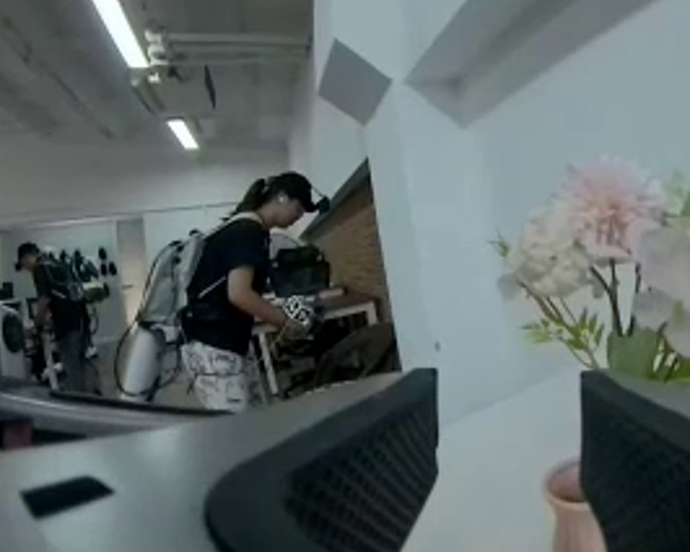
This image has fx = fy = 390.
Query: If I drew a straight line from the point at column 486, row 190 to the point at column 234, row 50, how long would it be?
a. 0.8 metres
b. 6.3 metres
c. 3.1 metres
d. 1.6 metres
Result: c.
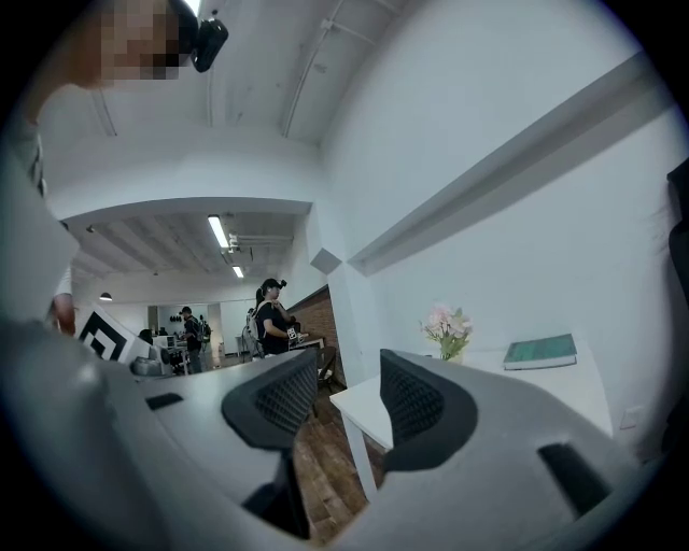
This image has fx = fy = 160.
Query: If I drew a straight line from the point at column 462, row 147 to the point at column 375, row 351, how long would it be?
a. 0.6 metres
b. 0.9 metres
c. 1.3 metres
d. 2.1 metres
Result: c.
